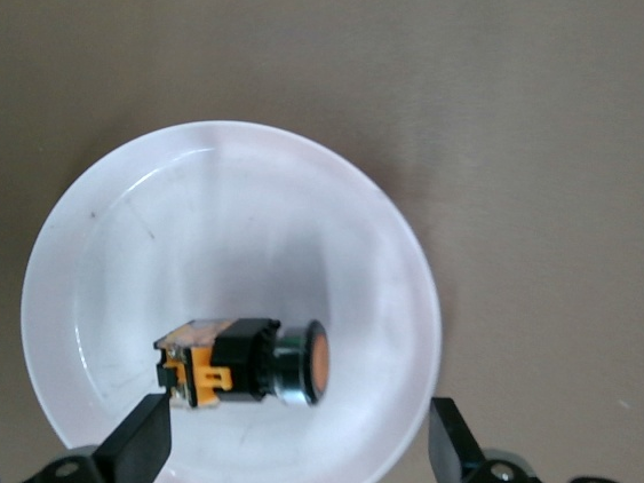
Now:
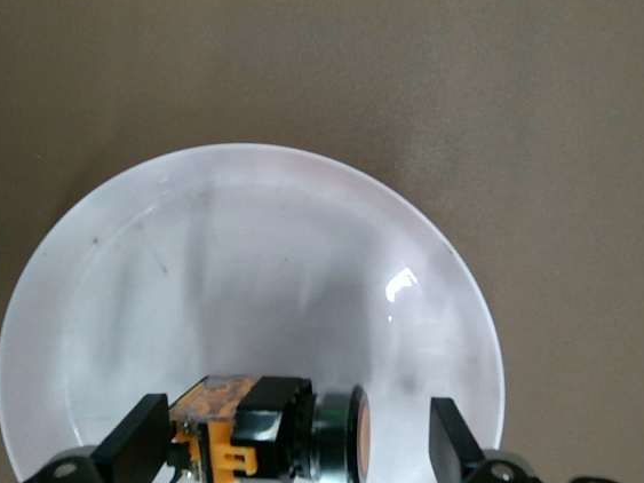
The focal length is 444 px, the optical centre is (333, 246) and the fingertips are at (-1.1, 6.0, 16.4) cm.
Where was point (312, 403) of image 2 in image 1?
[275, 333]
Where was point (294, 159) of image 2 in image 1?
[252, 132]
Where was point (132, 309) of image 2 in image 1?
[127, 270]
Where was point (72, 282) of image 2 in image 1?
[76, 251]
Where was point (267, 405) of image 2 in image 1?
[239, 337]
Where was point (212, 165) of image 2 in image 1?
[185, 142]
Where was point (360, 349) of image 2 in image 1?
[318, 292]
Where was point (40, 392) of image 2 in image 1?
[58, 345]
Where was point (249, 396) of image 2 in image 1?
[226, 331]
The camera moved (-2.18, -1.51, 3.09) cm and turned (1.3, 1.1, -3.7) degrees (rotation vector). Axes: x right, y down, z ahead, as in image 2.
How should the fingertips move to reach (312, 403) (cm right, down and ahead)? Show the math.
In image 1: (275, 333)
Lens distortion: small
With the camera's turn undone = (275, 333) rotated by (-1.3, -1.1, 3.7) degrees = (260, 340)
Shift in y = 340 - 403 = -63 px
Pixels from centre = 340 - 246 = 94 px
Depth = (focal length * move down - pixels from centre * move ahead) / shift = (444 * (-1.51) - 94 * 3.09) / (-63) = (-670.44 - 290.46) / (-63) = -960.9 / (-63) = 15.3 cm
Right of the camera = (x - centre x) * depth / focal length = (312 - 333) * 15.3 / 444 = -0.7 cm
Down from the camera = (y - centre y) * depth / focal length = (403 - 246) * 15.3 / 444 = 5.4 cm
Offset = (right, down, depth) - fingertips = (-0.7, 5.4, 15.3) - (-1.1, 6.0, 16.4) = (0.4, -0.6, -1.1) cm
Is that point where the fingertips would close? yes
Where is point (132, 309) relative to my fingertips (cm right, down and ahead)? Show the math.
In image 1: (127, 270)
Lens distortion: small
With the camera's turn undone = (127, 270) rotated by (-1.3, -1.1, 3.7) degrees = (115, 267)
Shift in y = 267 - 309 = -42 px
Pixels from centre = 267 - 246 = 21 px
Depth = (focal length * move down - pixels from centre * move ahead) / shift = (444 * (-1.51) - 21 * 3.09) / (-42) = (-670.44 - 64.89) / (-42) = -735.33 / (-42) = 17.5 cm
Right of the camera = (x - centre x) * depth / focal length = (132 - 333) * 17.5 / 444 = -7.9 cm
Down from the camera = (y - centre y) * depth / focal length = (309 - 246) * 17.5 / 444 = 2.5 cm
Offset = (right, down, depth) - fingertips = (-7.9, 2.5, 17.5) - (-1.1, 6.0, 16.4) = (-6.8, -3.5, 1.1) cm
Is that point where the fingertips would close? no
